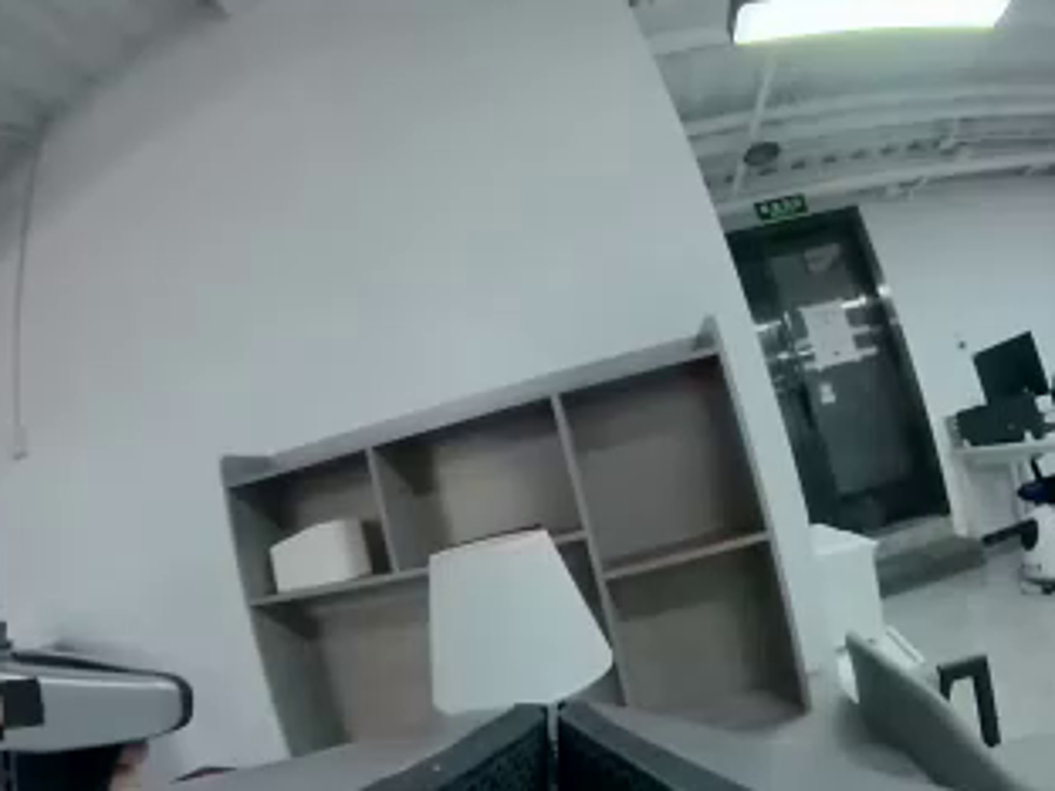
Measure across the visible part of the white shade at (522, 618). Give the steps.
Actual span: about 17.8 cm
Edge pixels: (432, 630), (590, 610)
Span in the image = sqrt((590 - 432)^2 + (630 - 610)^2) = 159 px
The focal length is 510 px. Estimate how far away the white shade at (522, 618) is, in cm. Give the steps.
Distance from the camera = focal length * actual span / span in the image = 510 * 17.8 / 159 = 57.1 cm
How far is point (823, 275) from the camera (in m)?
3.23
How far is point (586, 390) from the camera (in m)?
0.79
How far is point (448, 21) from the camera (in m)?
0.98
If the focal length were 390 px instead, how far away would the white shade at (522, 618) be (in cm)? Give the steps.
Distance from the camera = focal length * actual span / span in the image = 390 * 17.8 / 159 = 43.7 cm
